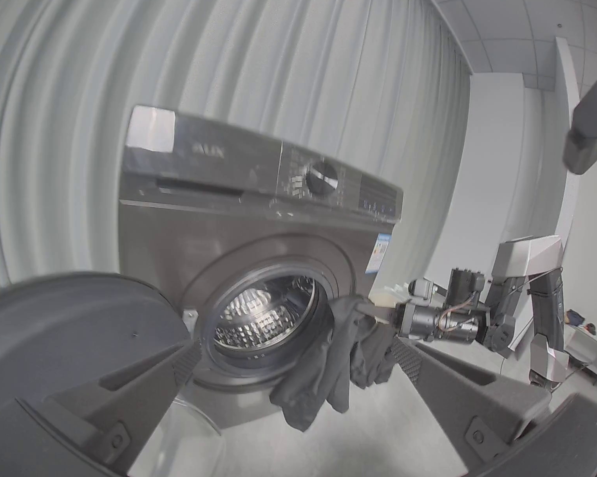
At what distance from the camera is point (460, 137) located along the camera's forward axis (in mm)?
1750

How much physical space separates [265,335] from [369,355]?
0.472 m

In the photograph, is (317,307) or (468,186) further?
(468,186)

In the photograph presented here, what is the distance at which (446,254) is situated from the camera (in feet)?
6.937

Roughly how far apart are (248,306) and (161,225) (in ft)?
1.668

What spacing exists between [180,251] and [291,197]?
0.189 meters

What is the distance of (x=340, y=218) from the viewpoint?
0.405 m

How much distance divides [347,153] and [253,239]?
978 mm

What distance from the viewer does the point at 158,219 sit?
0.780 ft

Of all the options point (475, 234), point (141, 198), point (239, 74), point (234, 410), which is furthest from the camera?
point (475, 234)

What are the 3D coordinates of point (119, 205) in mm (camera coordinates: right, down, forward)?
(-228, -43, 204)

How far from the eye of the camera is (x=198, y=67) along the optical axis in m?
0.557

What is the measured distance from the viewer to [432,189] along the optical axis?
5.665 feet

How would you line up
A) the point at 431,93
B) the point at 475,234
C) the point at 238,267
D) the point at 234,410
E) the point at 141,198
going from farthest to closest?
1. the point at 475,234
2. the point at 431,93
3. the point at 234,410
4. the point at 238,267
5. the point at 141,198

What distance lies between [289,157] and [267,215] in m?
0.099

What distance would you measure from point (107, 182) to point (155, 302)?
711 mm

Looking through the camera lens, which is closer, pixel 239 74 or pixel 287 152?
pixel 287 152

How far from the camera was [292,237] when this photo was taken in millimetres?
376

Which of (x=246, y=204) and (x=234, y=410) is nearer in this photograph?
(x=246, y=204)

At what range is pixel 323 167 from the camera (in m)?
0.333

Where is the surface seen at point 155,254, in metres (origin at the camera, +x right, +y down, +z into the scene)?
(-0.202, 0.023, 0.250)

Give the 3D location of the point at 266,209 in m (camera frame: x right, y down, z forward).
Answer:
(-0.050, -0.045, 0.317)

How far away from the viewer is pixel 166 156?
211mm
